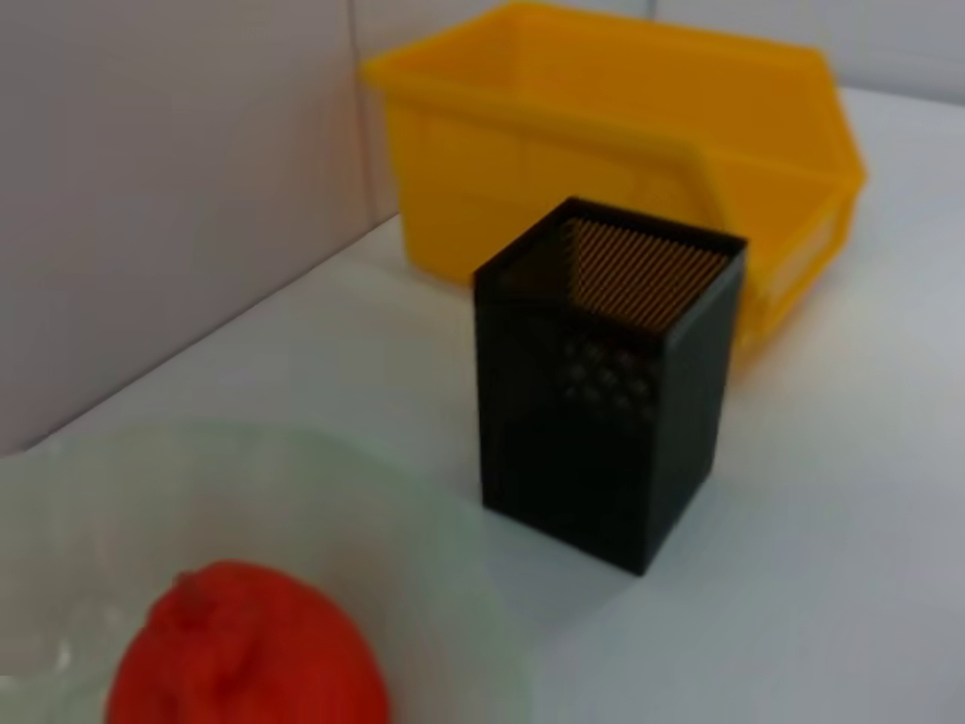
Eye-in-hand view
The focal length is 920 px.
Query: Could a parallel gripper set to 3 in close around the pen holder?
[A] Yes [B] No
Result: [B]
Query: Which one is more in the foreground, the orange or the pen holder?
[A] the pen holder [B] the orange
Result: [B]
